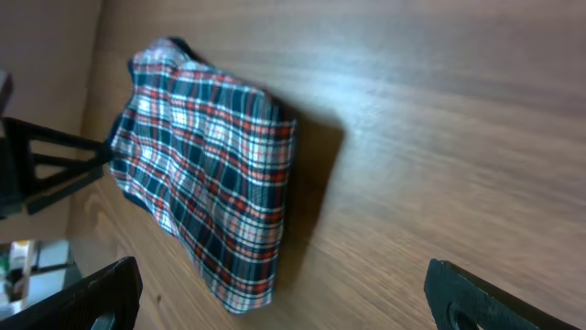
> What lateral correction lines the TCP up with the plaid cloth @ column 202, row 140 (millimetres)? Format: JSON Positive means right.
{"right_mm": -100}
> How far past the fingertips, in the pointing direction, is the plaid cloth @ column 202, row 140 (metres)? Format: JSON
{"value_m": 0.243}
